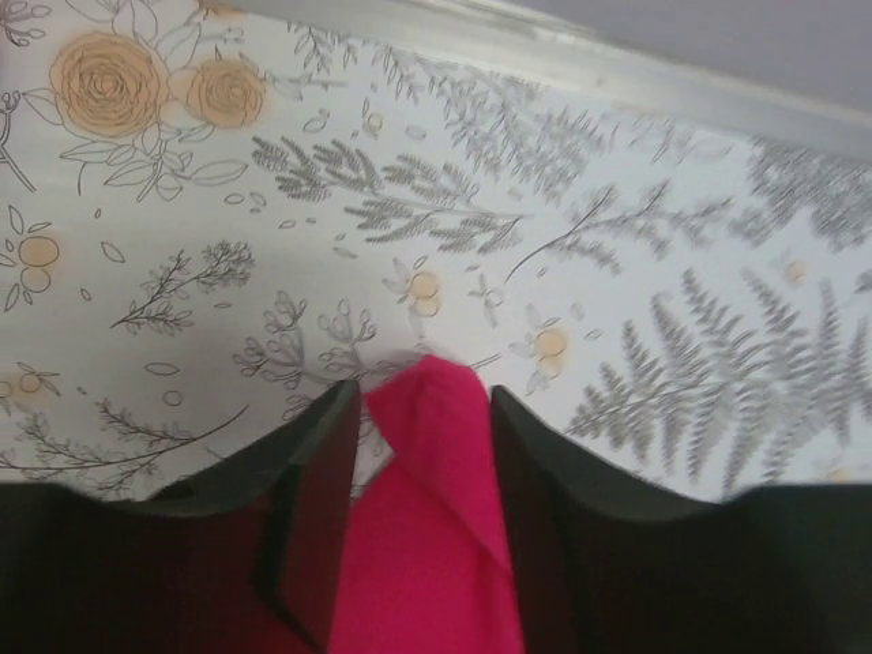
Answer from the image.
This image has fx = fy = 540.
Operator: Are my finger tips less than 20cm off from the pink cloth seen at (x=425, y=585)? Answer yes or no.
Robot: yes
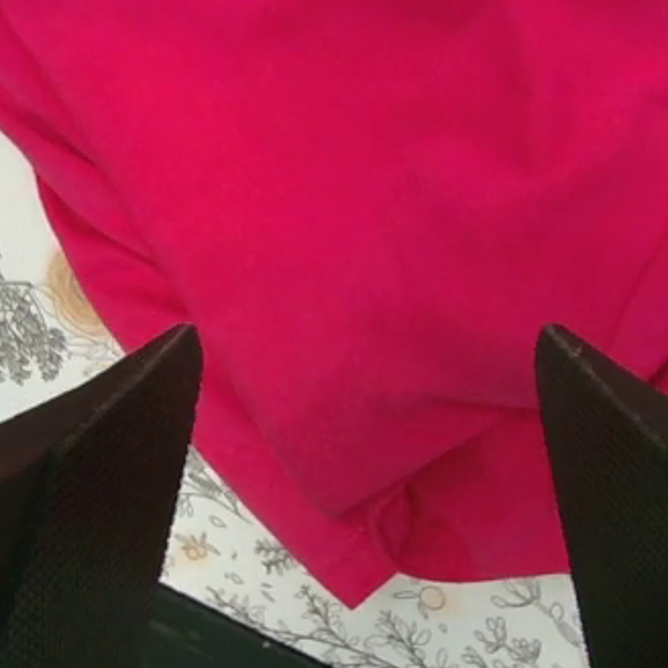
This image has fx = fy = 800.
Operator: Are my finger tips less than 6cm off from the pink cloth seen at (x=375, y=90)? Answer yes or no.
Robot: no
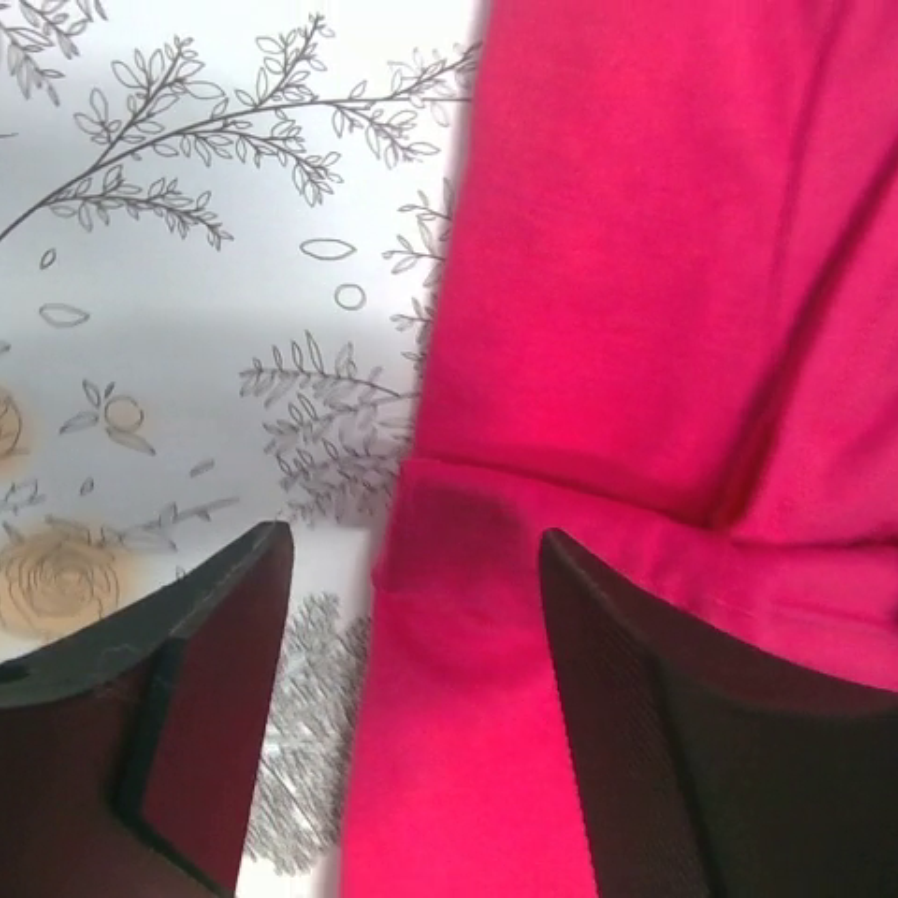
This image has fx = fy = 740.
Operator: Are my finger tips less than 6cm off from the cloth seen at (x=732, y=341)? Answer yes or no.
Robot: no
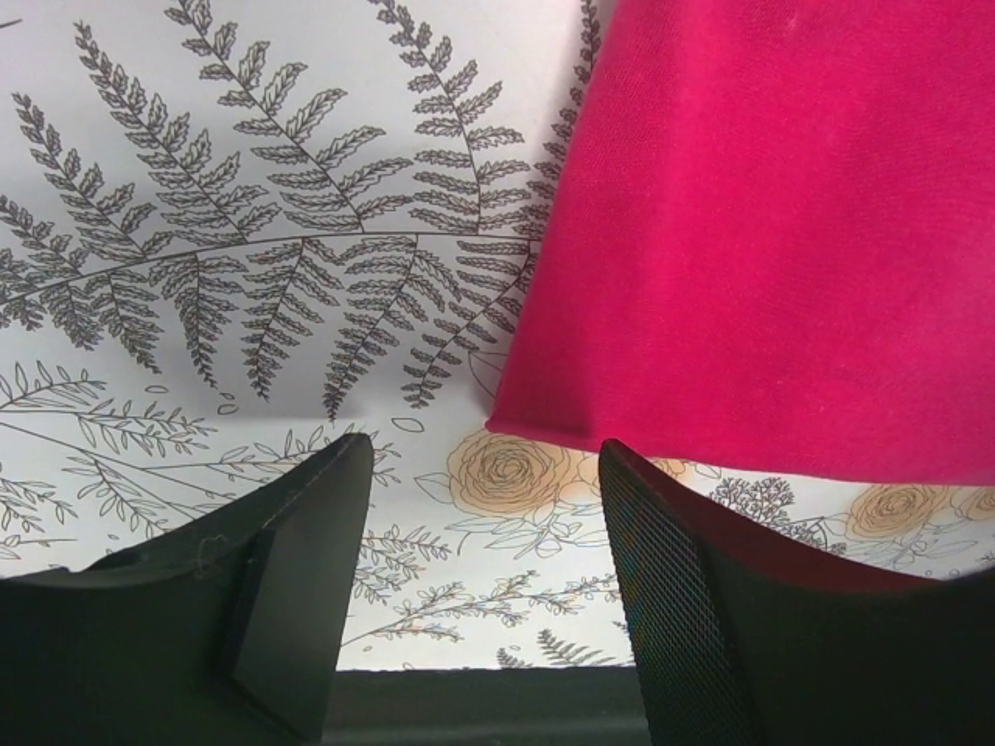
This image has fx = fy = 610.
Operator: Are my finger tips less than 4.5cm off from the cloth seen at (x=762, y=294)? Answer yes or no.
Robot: no
